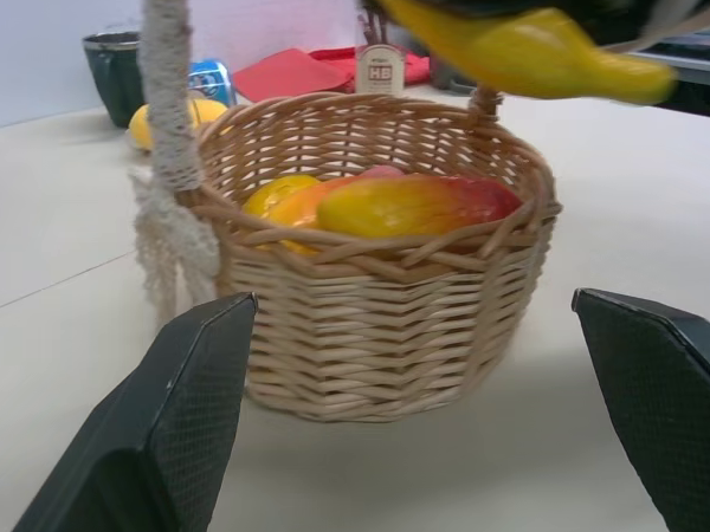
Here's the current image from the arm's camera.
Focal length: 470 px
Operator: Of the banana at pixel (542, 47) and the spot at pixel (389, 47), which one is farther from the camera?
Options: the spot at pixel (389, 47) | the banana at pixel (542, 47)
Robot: the spot at pixel (389, 47)
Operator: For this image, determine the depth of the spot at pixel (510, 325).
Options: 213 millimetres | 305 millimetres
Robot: 213 millimetres
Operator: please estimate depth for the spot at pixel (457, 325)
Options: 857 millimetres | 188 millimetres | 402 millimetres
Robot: 188 millimetres
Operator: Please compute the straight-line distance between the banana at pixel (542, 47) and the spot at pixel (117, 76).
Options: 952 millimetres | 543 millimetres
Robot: 543 millimetres
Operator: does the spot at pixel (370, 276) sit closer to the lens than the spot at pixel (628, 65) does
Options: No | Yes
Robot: No
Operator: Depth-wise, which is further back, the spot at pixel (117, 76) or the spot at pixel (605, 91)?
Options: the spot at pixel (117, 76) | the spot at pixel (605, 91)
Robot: the spot at pixel (117, 76)
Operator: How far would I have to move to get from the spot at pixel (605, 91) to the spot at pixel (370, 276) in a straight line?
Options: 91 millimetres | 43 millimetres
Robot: 91 millimetres
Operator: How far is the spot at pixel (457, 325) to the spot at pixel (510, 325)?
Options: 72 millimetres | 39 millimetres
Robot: 39 millimetres
